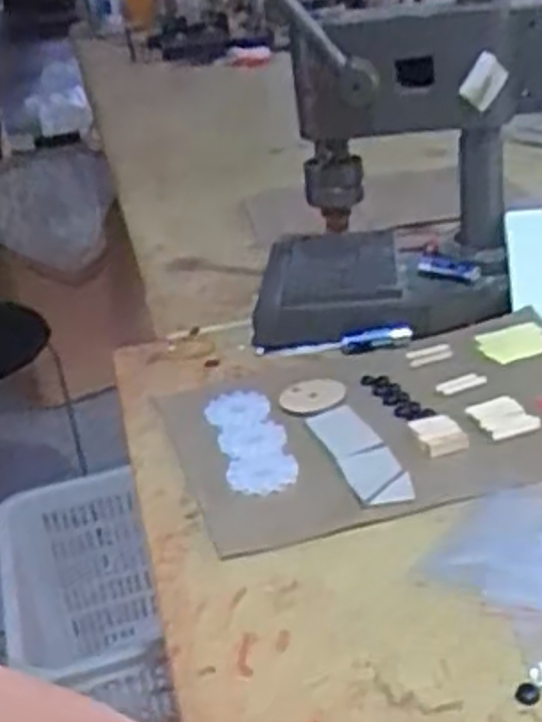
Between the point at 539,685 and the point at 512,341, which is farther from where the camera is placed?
the point at 512,341

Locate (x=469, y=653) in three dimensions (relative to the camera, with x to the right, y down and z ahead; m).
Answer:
(0.083, 0.122, 0.407)

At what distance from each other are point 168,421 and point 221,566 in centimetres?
16.7

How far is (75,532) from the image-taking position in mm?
1488

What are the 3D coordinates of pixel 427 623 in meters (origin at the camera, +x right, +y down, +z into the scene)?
(0.068, 0.115, 0.429)

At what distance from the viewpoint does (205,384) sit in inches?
26.71

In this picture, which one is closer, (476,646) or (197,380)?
(476,646)

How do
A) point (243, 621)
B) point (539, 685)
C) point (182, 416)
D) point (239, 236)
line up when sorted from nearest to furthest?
point (539, 685), point (243, 621), point (182, 416), point (239, 236)

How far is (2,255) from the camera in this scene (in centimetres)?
236.1

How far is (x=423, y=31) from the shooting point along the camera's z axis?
2.261ft

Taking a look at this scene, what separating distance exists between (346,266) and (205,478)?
26.4 centimetres

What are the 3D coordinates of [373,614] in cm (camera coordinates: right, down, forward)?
(4.6, 11.4, 44.0)

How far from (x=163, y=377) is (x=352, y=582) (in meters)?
0.283

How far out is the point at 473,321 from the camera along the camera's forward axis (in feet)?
2.364

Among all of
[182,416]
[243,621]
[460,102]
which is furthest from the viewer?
[460,102]

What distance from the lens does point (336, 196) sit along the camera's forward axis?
745 millimetres

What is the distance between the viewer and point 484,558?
0.462 m

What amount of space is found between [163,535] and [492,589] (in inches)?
6.96

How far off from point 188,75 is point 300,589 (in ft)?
6.261

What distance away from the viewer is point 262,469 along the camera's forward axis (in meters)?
0.555

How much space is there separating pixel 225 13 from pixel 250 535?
193.7 cm

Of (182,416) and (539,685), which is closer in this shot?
(539,685)

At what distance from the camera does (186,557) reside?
0.499 m
